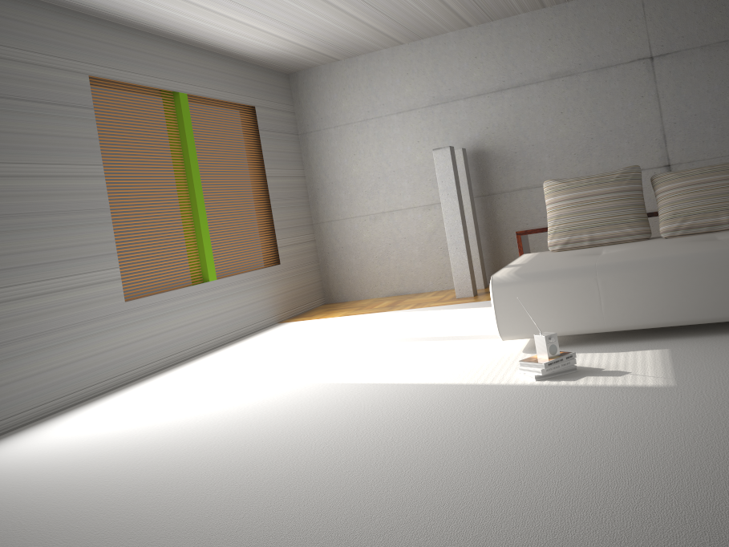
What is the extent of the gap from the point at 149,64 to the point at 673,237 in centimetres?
486

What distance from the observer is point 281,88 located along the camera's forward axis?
30.0ft

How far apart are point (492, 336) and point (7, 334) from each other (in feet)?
11.3

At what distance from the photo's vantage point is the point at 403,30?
8.12 m

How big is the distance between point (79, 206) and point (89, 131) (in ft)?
2.19

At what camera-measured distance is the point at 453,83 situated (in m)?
8.61

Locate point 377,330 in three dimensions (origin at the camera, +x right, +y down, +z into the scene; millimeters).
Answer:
(118, 521, 6643)

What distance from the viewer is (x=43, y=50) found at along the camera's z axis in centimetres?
539

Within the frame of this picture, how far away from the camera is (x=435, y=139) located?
8.78 meters

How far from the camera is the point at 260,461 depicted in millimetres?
3328

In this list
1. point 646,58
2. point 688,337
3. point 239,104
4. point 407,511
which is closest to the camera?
point 407,511

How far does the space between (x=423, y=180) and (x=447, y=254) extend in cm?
98

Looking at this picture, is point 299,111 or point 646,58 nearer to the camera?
point 646,58

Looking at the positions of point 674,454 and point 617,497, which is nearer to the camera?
point 617,497

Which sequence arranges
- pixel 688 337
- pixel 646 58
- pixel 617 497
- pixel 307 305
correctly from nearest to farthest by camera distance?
pixel 617 497, pixel 688 337, pixel 646 58, pixel 307 305

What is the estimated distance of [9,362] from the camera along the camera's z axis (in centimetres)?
485

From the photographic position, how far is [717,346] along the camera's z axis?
4060mm

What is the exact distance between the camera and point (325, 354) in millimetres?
5826

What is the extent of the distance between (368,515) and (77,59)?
4754 mm

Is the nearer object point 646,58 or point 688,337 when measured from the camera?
point 688,337

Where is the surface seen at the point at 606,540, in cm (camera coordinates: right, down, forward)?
(69, 76, 210)

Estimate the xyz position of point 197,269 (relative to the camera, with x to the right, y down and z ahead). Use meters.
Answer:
(-1.69, -0.04, 7.17)

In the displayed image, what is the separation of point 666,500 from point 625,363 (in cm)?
181
